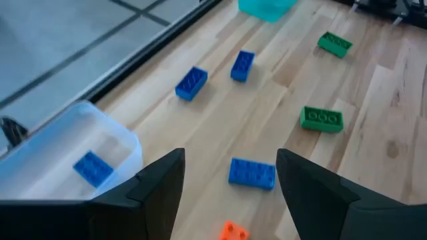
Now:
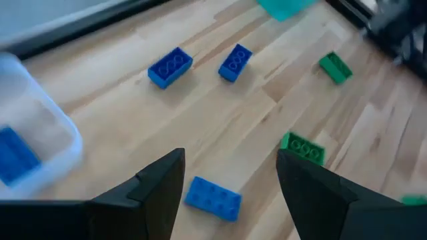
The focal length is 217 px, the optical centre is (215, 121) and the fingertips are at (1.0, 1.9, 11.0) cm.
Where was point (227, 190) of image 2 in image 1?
[261, 164]
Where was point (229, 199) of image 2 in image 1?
[264, 170]
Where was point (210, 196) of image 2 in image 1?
[248, 171]
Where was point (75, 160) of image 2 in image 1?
[138, 163]
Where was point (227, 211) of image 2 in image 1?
[265, 180]
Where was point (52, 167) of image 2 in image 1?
[121, 169]
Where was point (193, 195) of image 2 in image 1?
[233, 172]
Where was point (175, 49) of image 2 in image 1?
[191, 69]
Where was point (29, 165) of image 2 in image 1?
[107, 172]
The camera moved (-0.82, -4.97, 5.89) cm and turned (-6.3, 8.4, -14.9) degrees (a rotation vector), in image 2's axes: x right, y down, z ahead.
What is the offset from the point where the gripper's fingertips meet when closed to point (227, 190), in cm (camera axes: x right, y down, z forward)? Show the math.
Same point in image 1: (261, 164)
Lens distortion: small
Without the rotation = (261, 164) rotated by (6.3, -8.4, 14.9) degrees = (219, 145)
Parallax in y = 145 - 190 = -45 px
Pixels from centre = 145 - 121 = 24 px
Depth = (focal length * move down - pixels from centre * move ahead) / parallax = (217 * (-4.97) - 24 * 5.89) / (-45) = (-1078.49 - 141.36) / (-45) = -1219.85 / (-45) = 27.1 cm
Right of the camera = (x - centre x) * depth / focal length = (227 - 215) * 27.1 / 217 = 1.5 cm
Down from the camera = (y - centre y) * depth / focal length = (190 - 121) * 27.1 / 217 = 8.6 cm
From the fingertips = (right, down, depth) - fingertips = (1.5, 8.6, 27.1) - (1.0, 1.9, 11.0) = (0.5, 6.7, 16.1) cm
If I closed now, would that point be between the fingertips? no
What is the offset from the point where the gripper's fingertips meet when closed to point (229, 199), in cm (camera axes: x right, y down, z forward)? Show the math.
Same point in image 1: (264, 170)
Lens distortion: small
Without the rotation = (264, 170) rotated by (6.3, -8.4, 14.9) degrees = (220, 151)
Parallax in y = 151 - 199 = -48 px
Pixels from centre = 151 - 121 = 30 px
Depth = (focal length * move down - pixels from centre * move ahead) / parallax = (217 * (-4.97) - 30 * 5.89) / (-48) = (-1078.49 - 176.7) / (-48) = -1255.19 / (-48) = 26.1 cm
Right of the camera = (x - centre x) * depth / focal length = (229 - 215) * 26.1 / 217 = 1.7 cm
Down from the camera = (y - centre y) * depth / focal length = (199 - 121) * 26.1 / 217 = 9.4 cm
From the fingertips = (right, down, depth) - fingertips = (1.7, 9.4, 26.1) - (1.0, 1.9, 11.0) = (0.7, 7.5, 15.1) cm
If I closed now, would that point be between the fingertips? no
